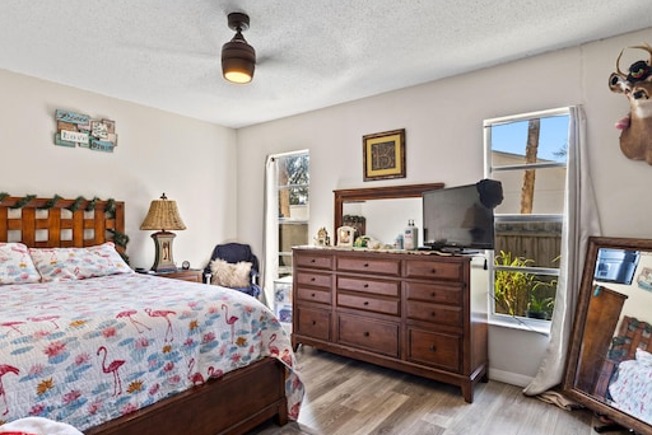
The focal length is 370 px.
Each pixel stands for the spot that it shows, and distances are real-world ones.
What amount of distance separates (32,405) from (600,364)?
2993mm

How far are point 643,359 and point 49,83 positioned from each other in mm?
4896

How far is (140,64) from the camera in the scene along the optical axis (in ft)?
9.90

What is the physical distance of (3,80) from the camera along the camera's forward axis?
10.2 ft

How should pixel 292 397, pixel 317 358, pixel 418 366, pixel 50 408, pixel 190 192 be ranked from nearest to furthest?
1. pixel 50 408
2. pixel 292 397
3. pixel 418 366
4. pixel 317 358
5. pixel 190 192

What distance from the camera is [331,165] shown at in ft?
13.2

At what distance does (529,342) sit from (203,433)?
2.37 meters

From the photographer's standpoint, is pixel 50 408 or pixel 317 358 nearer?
pixel 50 408

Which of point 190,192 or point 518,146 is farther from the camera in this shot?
point 190,192

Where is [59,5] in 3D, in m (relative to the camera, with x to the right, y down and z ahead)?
(-1.56, -1.23, 2.24)

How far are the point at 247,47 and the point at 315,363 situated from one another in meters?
2.54

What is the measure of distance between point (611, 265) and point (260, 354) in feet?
7.63

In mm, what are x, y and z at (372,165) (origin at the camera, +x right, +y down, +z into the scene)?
(456, -498, 3710)

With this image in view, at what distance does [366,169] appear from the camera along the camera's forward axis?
3.75m

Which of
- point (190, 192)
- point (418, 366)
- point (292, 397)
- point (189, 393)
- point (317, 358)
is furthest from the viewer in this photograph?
point (190, 192)

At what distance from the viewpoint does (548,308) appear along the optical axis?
112 inches

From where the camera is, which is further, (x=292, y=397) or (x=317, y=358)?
(x=317, y=358)

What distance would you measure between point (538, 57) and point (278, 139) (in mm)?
2731

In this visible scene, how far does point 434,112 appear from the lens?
11.0ft

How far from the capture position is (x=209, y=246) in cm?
464

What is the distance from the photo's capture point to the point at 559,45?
8.98 feet

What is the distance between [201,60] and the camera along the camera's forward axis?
296cm

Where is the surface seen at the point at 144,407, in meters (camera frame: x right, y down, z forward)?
(-0.82, 0.86, 1.63)
